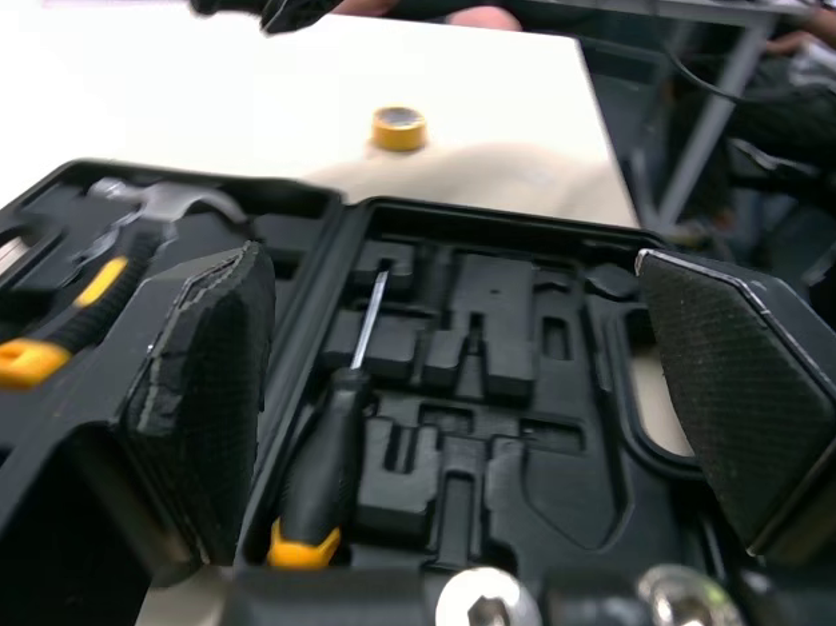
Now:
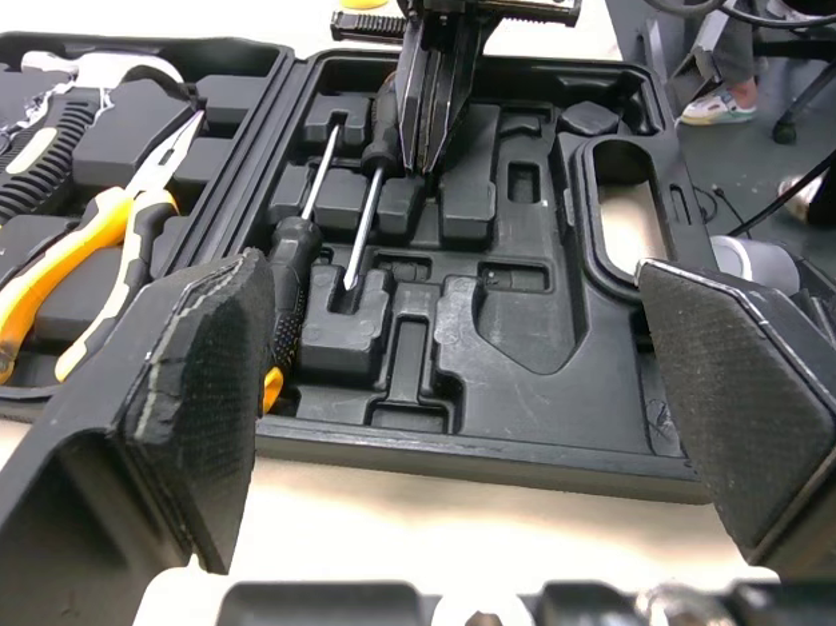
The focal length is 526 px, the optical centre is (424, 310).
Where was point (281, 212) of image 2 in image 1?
[335, 359]
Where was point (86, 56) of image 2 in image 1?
[152, 187]
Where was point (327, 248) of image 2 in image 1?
[375, 395]
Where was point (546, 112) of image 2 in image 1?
[572, 268]
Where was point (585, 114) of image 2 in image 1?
[609, 275]
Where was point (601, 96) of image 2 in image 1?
[621, 258]
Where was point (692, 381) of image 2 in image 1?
on the gripper
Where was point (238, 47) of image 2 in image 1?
[294, 188]
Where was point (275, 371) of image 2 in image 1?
[336, 531]
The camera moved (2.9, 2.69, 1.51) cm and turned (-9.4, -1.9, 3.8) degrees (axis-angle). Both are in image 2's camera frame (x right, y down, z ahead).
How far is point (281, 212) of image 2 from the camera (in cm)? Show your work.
Same point in image 1: (335, 359)
Lens distortion: small
Corrected for the turn = (335, 359) rotated by (9.4, 1.9, -3.8) degrees = (354, 278)
Disparity in x = 354 - 281 = 73 px
Pixels from centre = 354 - 424 = -70 px
Depth = (focal length * move right - pixels from centre * move ahead) / disparity = (526 * 2.9 - (-70) * 1.51) / 73 = (1525.4 - (-105.7)) / 73 = 1631.1 / 73 = 22.3 cm
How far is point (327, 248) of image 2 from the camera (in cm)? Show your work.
Same point in image 1: (375, 395)
Lens distortion: small
Corrected for the turn = (375, 395) rotated by (9.4, 1.9, -3.8) degrees = (396, 310)
Disparity in x = 396 - 327 = 69 px
Pixels from centre = 396 - 424 = -28 px
Depth = (focal length * move right - pixels from centre * move ahead) / disparity = (526 * 2.9 - (-28) * 1.51) / 69 = (1525.4 - (-42.28)) / 69 = 1567.68 / 69 = 22.7 cm
